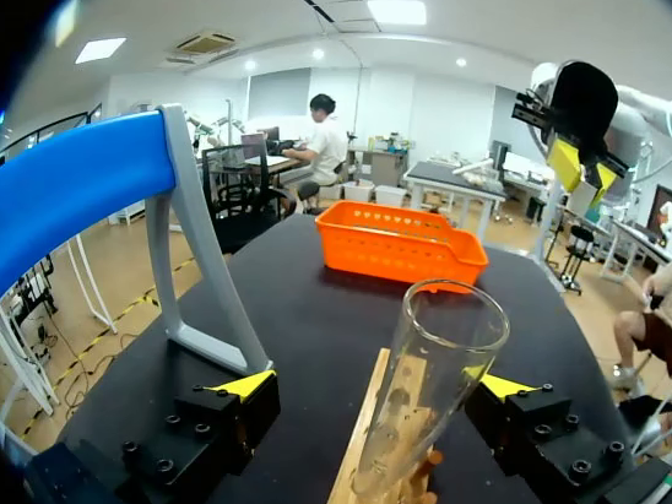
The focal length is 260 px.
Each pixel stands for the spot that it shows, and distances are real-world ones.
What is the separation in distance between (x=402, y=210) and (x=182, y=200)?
0.426 m

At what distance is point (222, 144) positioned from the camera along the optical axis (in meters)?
2.424

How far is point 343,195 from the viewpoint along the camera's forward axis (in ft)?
12.309

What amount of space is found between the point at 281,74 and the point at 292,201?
5.149 meters

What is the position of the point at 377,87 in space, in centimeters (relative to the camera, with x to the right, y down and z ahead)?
(67.0, -320.7, 427.5)

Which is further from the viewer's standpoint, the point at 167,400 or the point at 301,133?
the point at 301,133

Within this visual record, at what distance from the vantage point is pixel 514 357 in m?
0.270

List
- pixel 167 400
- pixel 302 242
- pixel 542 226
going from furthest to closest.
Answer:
pixel 542 226 > pixel 302 242 > pixel 167 400

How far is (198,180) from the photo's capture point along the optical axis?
0.182 metres

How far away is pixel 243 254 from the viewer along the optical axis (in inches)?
19.93

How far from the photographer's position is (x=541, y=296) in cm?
40.2

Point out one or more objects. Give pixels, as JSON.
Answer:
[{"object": "clear test tube", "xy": [438, 370]}]

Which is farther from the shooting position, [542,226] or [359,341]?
[542,226]

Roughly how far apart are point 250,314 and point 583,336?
0.560 meters

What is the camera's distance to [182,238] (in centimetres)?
252.9

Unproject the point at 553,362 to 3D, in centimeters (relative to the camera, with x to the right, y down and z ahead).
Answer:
(30.8, 15.2, 24.9)

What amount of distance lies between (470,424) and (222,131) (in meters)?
3.206

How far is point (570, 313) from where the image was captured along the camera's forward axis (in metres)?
0.346
